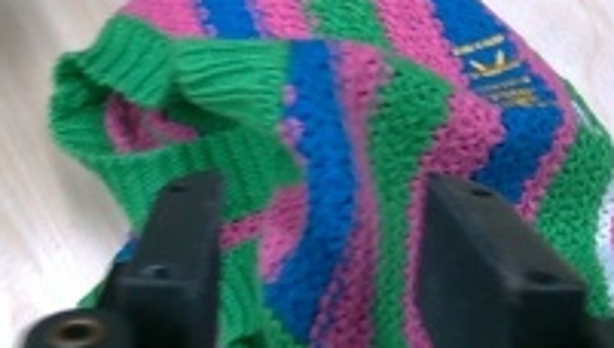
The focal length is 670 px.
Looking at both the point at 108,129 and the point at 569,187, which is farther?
the point at 108,129

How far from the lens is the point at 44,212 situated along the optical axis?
0.200 metres

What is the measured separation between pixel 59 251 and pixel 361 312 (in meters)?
0.098

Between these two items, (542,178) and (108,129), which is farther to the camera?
(108,129)

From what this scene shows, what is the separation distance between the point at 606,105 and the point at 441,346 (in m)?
0.124

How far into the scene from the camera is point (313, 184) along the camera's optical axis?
0.146 metres

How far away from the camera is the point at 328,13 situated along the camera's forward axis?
18.3 centimetres

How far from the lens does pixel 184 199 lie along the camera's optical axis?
0.094 m

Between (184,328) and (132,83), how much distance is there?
4.53 inches

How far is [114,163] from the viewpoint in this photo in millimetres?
176

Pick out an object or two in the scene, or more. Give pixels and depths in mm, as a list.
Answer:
- hat (374, 114): 150 mm

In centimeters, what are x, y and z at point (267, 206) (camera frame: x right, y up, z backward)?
(-1.0, -0.8, -16.1)

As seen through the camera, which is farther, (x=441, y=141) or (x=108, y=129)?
(x=108, y=129)

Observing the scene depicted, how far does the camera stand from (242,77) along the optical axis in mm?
153

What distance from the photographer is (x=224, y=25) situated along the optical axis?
0.185 m

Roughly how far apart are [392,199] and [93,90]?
9.4 cm

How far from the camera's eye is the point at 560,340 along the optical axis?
7.2 cm

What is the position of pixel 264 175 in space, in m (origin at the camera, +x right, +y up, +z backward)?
(-0.011, 0.000, -0.163)
